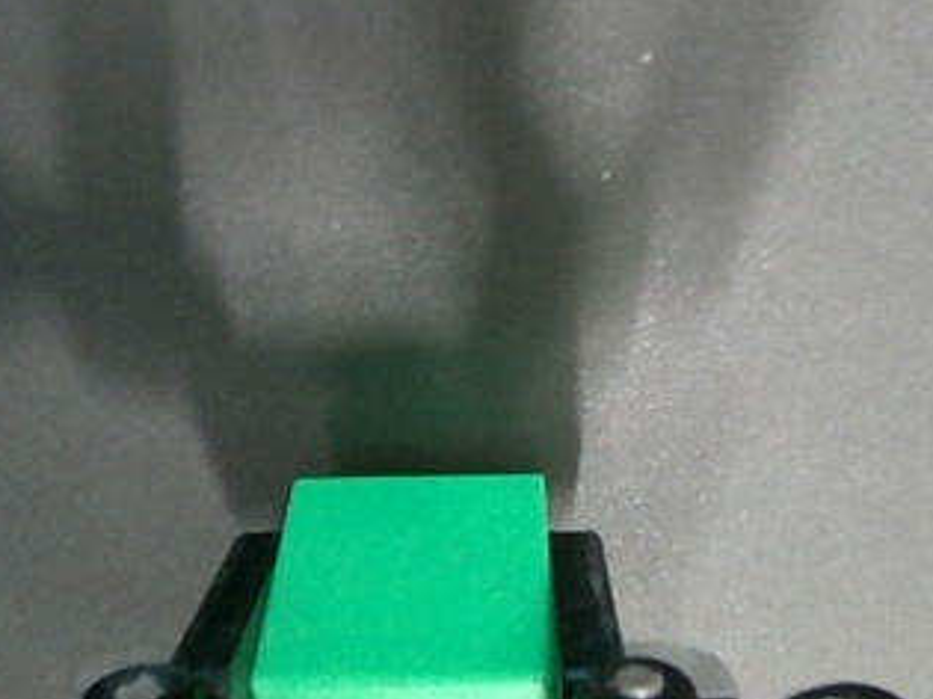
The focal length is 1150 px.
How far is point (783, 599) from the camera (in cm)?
17.7
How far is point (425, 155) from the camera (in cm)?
13.9
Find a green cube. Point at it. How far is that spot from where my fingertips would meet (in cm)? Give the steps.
Where the fingertips would meet: at (419, 648), depth ≈ 16.4 cm
Green cube: at (407, 647), depth ≈ 12.7 cm
Forward = object depth − fingertip depth = 12.7 − 16.4 = -3.7 cm
Right of the fingertips ≈ 0.1 cm
Down from the fingertips ≈ -1.4 cm
Distance = √(forward² + right² + down²) = √((-3.7)² + 0.1² + (-1.4)²) = 4.0 cm
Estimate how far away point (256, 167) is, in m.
0.14
